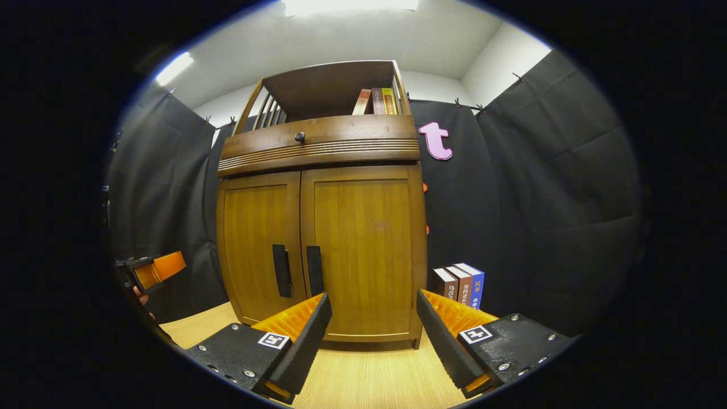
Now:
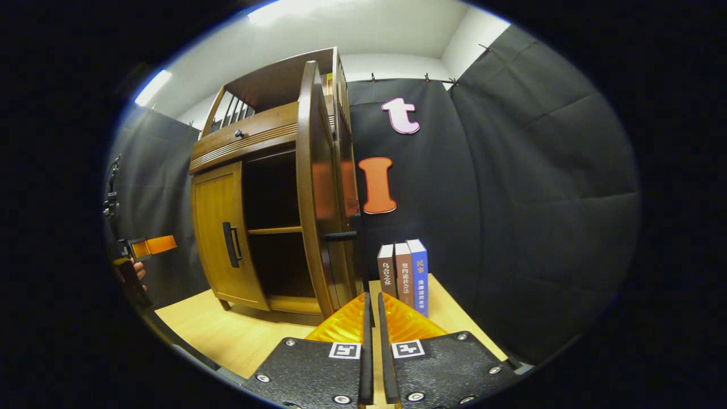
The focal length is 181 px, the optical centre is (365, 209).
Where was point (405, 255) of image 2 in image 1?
[467, 278]
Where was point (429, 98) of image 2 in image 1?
[460, 124]
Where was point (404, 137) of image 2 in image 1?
[438, 163]
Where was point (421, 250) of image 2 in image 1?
[478, 273]
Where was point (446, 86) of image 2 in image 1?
[474, 113]
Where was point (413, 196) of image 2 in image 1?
[445, 221]
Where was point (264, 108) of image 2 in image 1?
[302, 113]
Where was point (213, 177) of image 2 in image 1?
[255, 185]
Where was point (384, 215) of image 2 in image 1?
hidden
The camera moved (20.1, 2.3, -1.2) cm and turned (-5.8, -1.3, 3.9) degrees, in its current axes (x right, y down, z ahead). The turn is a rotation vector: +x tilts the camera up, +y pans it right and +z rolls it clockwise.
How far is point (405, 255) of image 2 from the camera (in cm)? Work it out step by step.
In image 1: (467, 278)
Lens distortion: too large to triangulate
Depth by eye ≈ 42.7 cm
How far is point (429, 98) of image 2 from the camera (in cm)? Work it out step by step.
In image 1: (460, 124)
Lens distortion: too large to triangulate
Depth by eye ≈ 89.2 cm
